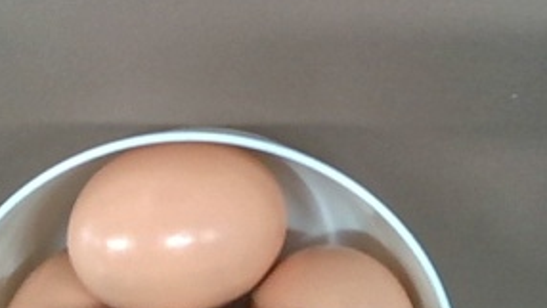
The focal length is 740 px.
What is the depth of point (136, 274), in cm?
15.8
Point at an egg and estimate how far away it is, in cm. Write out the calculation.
Pixel: (176, 226)
Opposite edges: (69, 231), (285, 231)
Size in the image = 285 − 69 = 216 px
True size ≈ 4.9 cm
Depth = focal length × true size / size in the image = 740 × 4.9 / 216 = 16.8 cm
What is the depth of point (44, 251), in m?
0.19
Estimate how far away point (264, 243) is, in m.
0.17
